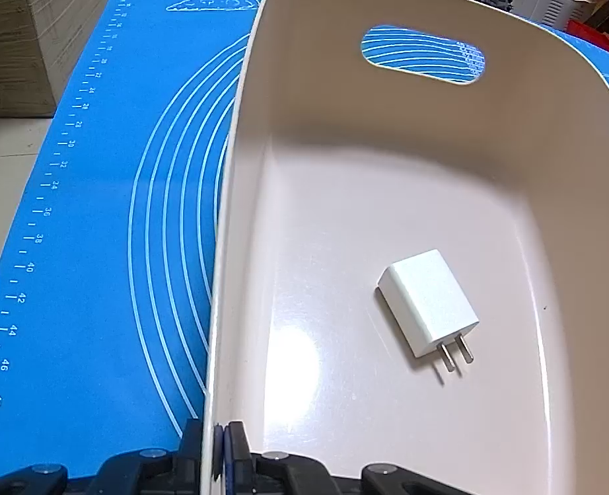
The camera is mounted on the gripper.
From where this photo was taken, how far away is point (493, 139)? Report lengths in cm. 31.9 centimeters
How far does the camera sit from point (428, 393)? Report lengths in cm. 23.7 centimeters
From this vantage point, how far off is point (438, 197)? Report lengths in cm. 31.7 centimeters
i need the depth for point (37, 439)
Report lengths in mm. 191 millimeters
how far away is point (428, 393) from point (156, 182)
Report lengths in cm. 19.7 centimeters
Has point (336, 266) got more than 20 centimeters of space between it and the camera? yep
